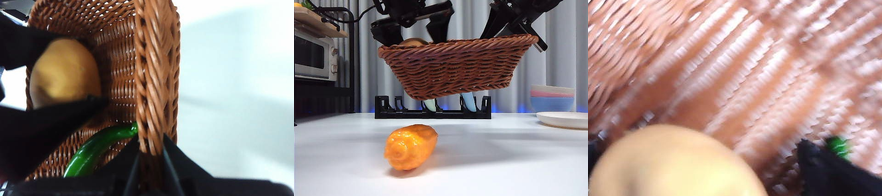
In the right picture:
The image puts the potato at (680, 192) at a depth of 10 cm.
